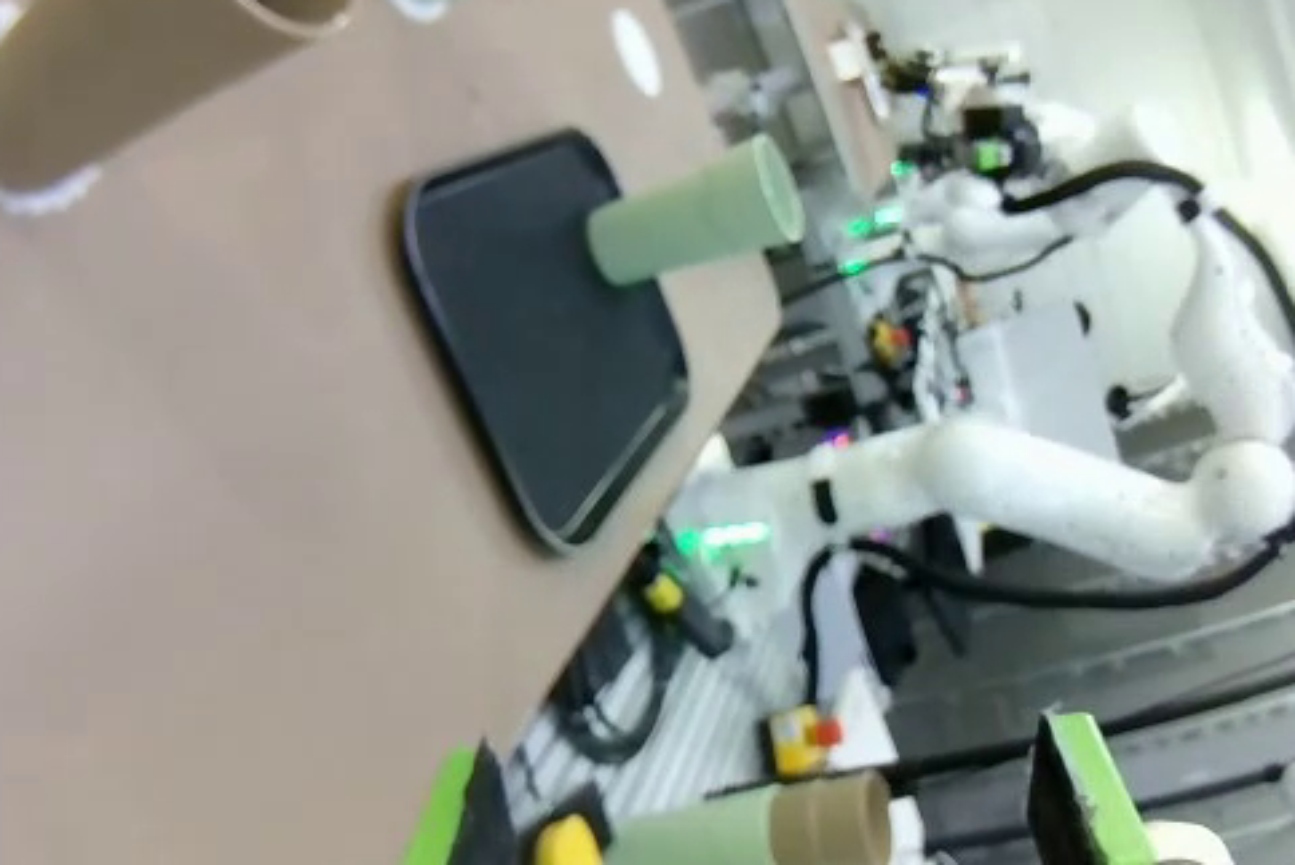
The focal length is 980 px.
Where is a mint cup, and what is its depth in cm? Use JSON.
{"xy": [731, 207], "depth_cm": 73.8}
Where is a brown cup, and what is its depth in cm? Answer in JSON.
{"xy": [65, 79], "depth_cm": 26.8}
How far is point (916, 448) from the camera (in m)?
1.107
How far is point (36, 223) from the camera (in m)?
0.328
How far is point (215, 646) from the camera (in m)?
0.369
